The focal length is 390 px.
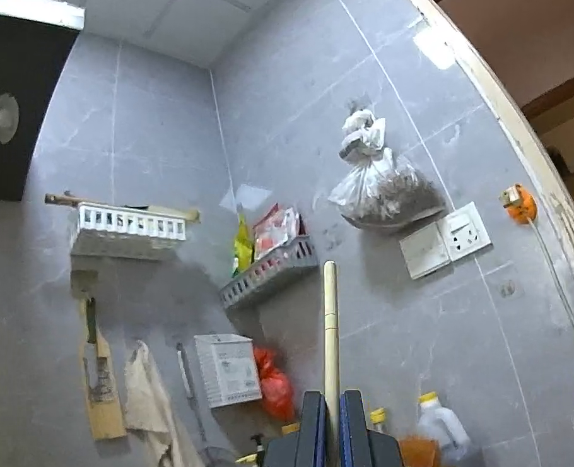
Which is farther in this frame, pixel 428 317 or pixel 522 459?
pixel 428 317

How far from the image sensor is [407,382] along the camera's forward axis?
0.684 metres

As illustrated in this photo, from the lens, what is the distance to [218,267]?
101.6cm

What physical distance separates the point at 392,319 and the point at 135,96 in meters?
1.010

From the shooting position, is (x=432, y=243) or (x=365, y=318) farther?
(x=365, y=318)

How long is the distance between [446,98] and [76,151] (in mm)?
879

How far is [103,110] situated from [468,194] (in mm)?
982

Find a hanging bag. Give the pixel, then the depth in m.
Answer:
(381, 184), 0.695 m

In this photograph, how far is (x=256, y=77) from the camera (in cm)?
121.5

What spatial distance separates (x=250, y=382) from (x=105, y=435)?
13.49 inches

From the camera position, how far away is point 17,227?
696 millimetres

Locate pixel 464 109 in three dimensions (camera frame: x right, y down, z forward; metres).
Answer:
(0.341, -0.260, 0.689)

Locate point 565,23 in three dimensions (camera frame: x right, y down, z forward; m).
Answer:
(1.377, -1.201, 1.425)

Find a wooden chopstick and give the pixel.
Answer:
[330,323]

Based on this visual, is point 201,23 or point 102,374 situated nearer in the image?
point 102,374

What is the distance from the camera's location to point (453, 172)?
0.687m

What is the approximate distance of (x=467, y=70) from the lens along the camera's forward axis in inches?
27.42

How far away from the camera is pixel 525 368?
0.528 metres

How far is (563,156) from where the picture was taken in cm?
160.0
